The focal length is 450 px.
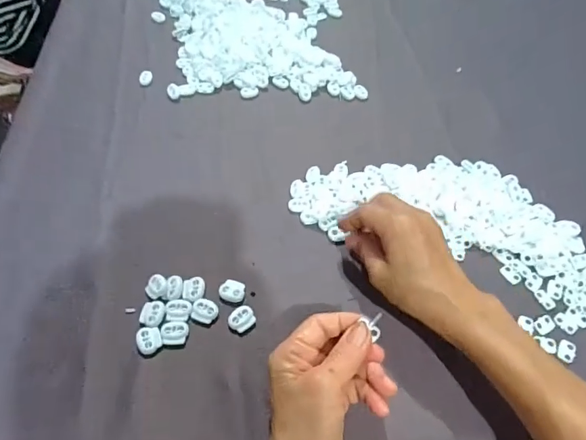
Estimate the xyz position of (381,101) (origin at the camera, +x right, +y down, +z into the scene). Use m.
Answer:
(0.109, -0.146, 0.549)

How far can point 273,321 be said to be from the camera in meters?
0.376

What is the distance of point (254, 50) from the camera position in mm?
577

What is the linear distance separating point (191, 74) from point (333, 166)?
0.229 meters

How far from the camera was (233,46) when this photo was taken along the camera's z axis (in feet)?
1.909

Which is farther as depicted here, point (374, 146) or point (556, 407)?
point (374, 146)

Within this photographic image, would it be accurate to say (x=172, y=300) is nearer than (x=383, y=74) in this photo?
Yes

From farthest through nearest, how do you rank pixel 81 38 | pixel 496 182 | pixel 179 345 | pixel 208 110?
pixel 81 38, pixel 208 110, pixel 496 182, pixel 179 345

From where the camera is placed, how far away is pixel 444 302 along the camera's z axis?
1.016 feet

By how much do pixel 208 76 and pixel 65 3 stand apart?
301 millimetres

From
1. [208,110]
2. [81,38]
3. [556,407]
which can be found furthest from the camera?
[81,38]

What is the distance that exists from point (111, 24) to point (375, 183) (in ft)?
1.517

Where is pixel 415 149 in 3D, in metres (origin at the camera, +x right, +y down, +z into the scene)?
(0.136, -0.079, 0.496)

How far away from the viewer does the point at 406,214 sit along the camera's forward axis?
344 millimetres

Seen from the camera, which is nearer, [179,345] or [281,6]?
[179,345]

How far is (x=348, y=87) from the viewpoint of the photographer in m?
0.557

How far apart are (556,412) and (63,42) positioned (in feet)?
2.242

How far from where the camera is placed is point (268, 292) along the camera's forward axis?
39.1cm

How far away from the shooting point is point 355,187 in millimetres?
457

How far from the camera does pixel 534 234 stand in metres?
0.424

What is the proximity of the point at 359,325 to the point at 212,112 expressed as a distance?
32.7 centimetres

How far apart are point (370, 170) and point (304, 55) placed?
20.1cm

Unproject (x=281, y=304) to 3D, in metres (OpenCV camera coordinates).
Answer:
(-0.010, 0.073, 0.385)
